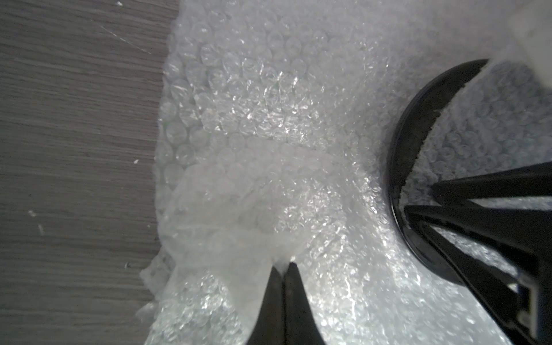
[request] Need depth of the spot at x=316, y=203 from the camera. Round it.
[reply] About 13 centimeters from the camera.
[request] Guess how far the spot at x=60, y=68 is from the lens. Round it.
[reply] Maybe 12 centimeters.
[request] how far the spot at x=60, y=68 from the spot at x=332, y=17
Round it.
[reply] They're about 18 centimeters apart.
